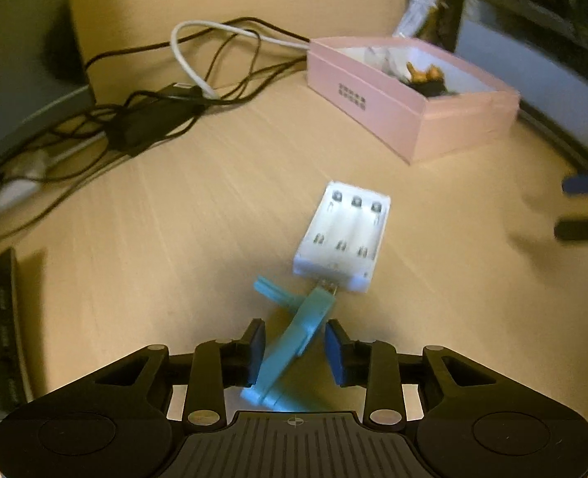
[request] Please verify whether the lens is less than 40 cm from the spot at pixel <72, 113>. Reply YES or NO.
[reply] YES.
[request] Please tell me the depth of the spot at pixel <290, 238> as seen from the camera. Report lengths in cm. Roughly is fine. Number only.
[reply] 22
[request] Could you tell me how far apart the spot at pixel <203, 394> and the spot at pixel <518, 247> really are (cm)? Roughly is fine. Number only.
[reply] 26
